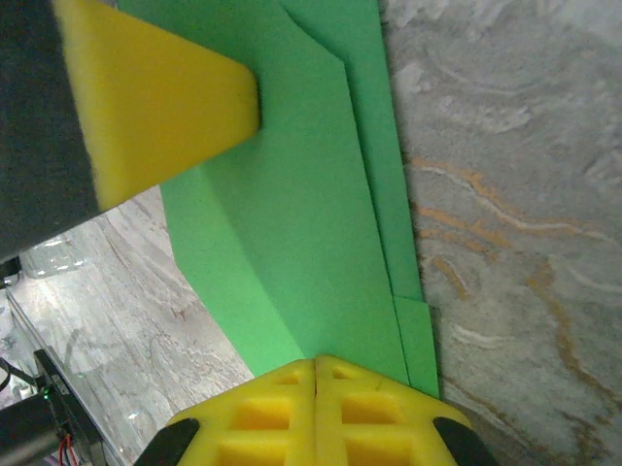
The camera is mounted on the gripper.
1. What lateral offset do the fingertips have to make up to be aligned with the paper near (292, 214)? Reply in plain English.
0.6 cm left to line up with the paper near (292, 214).
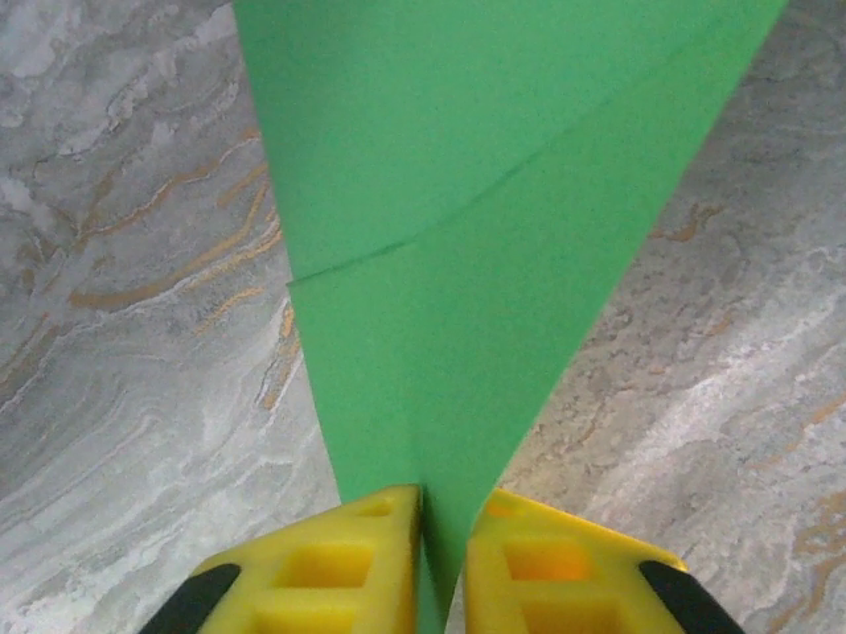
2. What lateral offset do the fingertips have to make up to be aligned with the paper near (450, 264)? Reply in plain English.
0.2 cm right to line up with the paper near (450, 264).
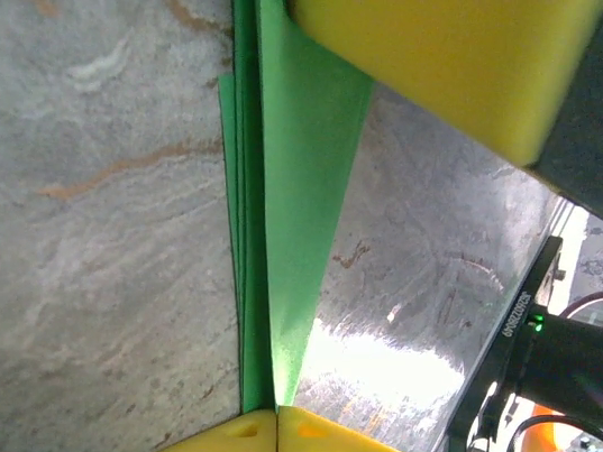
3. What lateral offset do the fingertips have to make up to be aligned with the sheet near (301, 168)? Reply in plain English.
0.5 cm right to line up with the sheet near (301, 168).
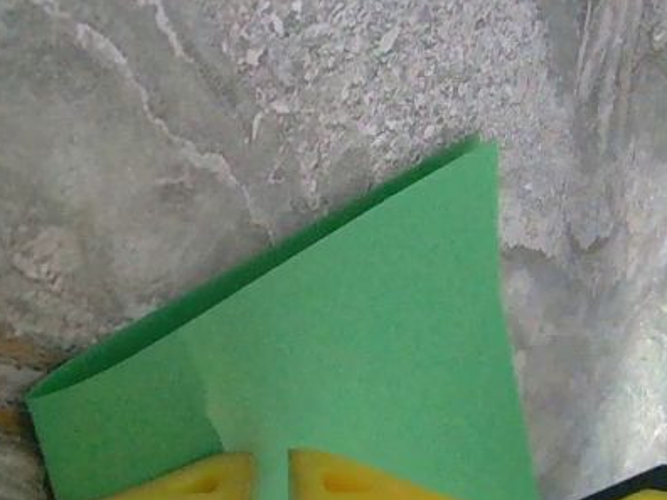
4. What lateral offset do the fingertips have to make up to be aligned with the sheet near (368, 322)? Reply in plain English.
1.7 cm right to line up with the sheet near (368, 322).
